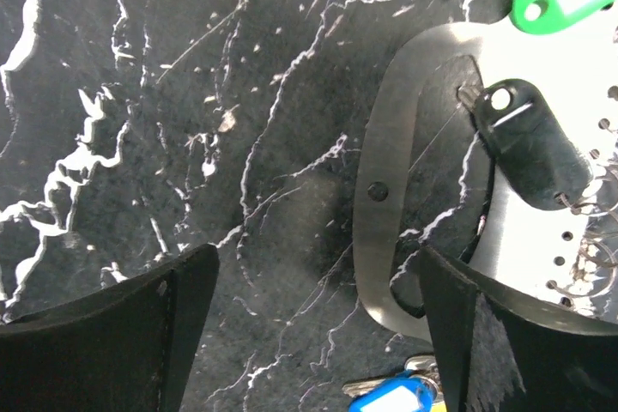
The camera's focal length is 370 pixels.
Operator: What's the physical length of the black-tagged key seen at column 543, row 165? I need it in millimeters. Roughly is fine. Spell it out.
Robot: fifty-one millimetres
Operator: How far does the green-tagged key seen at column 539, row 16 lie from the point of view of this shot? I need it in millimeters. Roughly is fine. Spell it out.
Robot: one hundred twelve millimetres
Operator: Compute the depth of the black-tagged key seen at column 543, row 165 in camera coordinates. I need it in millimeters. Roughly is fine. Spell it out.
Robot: one hundred twenty-nine millimetres
